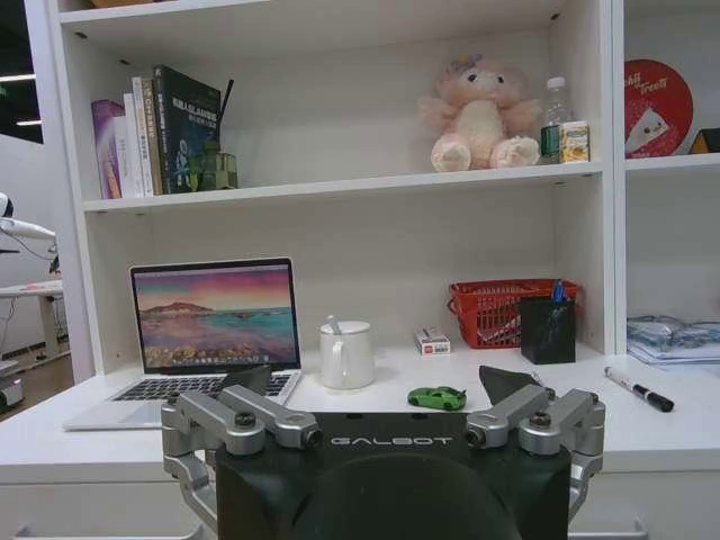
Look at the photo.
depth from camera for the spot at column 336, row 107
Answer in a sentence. That's 101.9 centimetres.
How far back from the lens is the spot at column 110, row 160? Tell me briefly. 89.3 centimetres.
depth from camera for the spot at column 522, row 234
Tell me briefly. 101.5 centimetres or so.
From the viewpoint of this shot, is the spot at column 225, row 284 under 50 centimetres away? No
